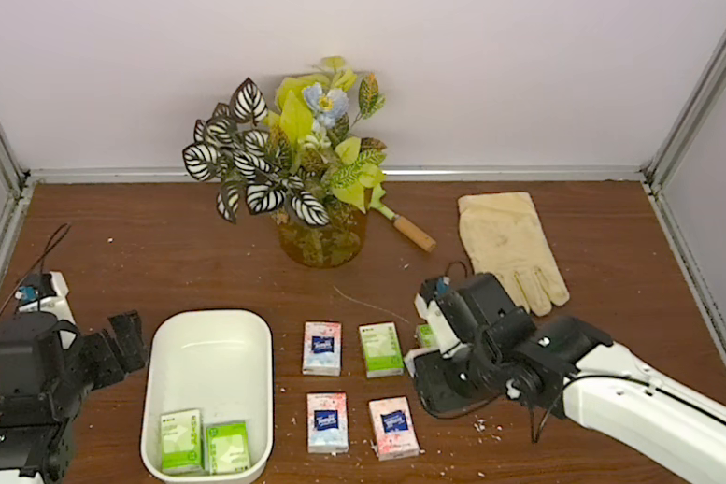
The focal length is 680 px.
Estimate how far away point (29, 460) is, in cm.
57.1
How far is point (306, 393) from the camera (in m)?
0.946
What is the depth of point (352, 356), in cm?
99.5
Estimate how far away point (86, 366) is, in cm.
72.8
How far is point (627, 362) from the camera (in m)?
0.559
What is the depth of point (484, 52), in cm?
107.8
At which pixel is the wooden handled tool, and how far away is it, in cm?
(415, 235), 112.8 cm
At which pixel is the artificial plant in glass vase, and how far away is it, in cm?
(301, 156), 94.5 cm
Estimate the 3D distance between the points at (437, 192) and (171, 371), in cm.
55.6
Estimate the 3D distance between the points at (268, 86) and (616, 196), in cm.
66.5
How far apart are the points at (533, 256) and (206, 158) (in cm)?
56.5
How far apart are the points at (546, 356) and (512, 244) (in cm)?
57.0
